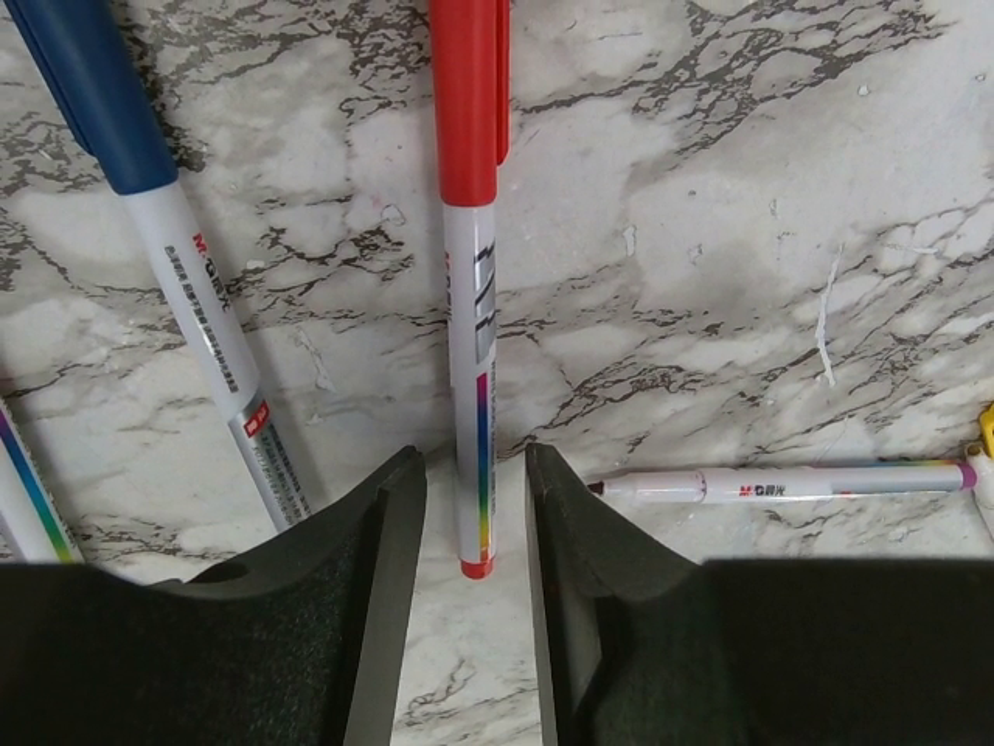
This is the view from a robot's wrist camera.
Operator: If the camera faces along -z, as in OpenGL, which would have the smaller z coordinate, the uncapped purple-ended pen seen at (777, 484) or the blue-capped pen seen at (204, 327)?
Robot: the uncapped purple-ended pen
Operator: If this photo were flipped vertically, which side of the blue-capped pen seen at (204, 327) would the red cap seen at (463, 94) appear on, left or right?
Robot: right
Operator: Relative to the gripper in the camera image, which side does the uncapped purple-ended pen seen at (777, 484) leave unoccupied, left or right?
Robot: left
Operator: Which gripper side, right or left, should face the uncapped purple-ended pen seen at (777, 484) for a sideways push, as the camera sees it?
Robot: right
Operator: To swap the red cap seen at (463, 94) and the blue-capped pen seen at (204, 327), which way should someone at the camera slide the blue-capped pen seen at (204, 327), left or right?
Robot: right
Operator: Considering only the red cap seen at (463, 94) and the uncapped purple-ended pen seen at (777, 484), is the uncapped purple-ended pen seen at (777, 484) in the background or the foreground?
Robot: the background
